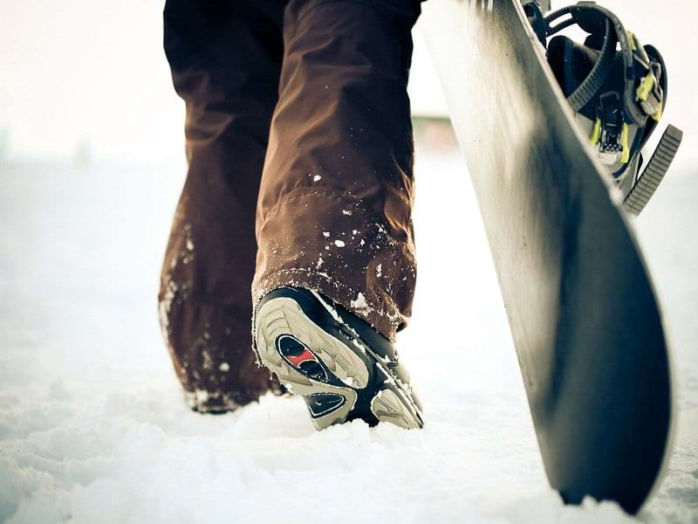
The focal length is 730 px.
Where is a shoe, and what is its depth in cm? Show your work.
Position in the image: (333, 361)
Edges: (260, 305), (420, 425)
Size in the image = √((420 − 260)² + (425 − 305)²) = 200 px
Physical size ≈ 20.7 cm
Depth = focal length × physical size / size in the image = 730 × 20.7 / 200 = 75.6 cm
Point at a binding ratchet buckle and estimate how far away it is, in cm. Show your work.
Position in the image: (611, 131)
Edges: (607, 93), (613, 163)
Size in the image = √((613 − 607)² + (163 − 93)²) = 70 px
Physical size ≈ 7.7 cm
Depth = focal length × physical size / size in the image = 730 × 7.7 / 70 = 80.3 cm
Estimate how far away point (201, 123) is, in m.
1.07
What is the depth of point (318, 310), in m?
0.73
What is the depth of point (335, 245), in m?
0.75
